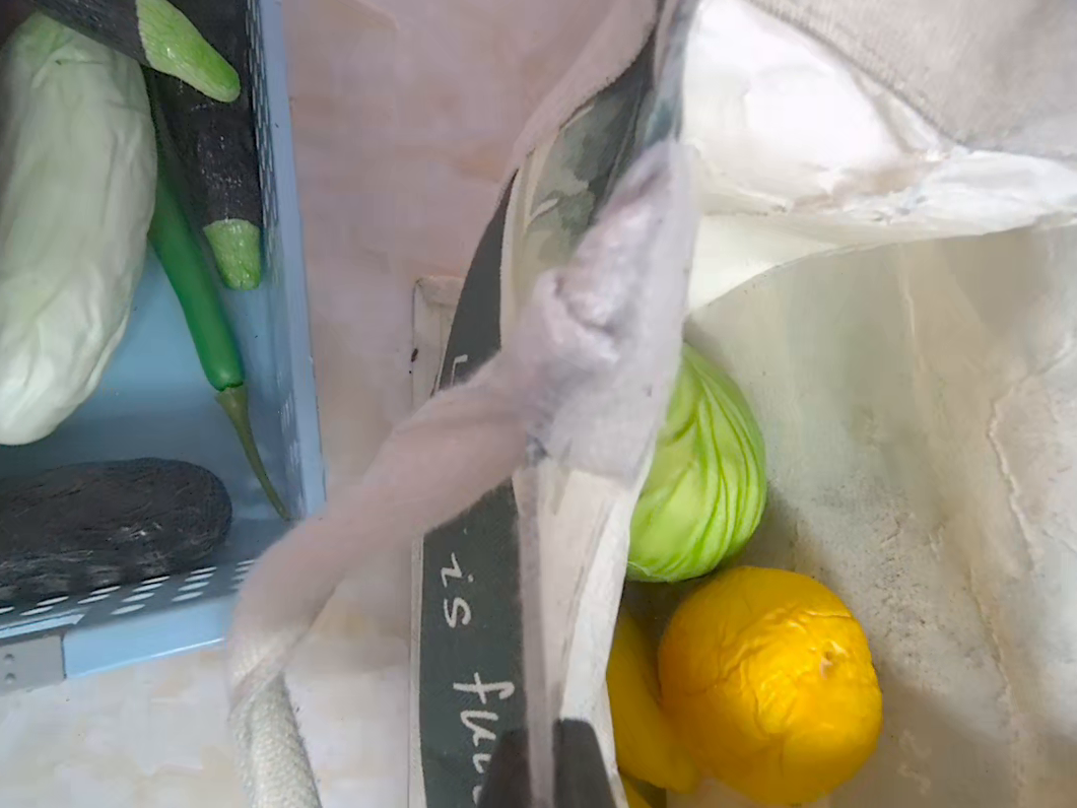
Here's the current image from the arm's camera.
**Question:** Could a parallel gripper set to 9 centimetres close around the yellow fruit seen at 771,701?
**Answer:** yep

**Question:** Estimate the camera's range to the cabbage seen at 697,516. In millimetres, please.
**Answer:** The camera is 224 millimetres from the cabbage seen at 697,516.

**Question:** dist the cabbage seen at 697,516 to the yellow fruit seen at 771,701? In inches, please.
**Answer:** ~2.2 inches

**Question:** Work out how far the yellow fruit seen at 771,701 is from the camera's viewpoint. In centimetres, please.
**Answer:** Its depth is about 21.1 centimetres.

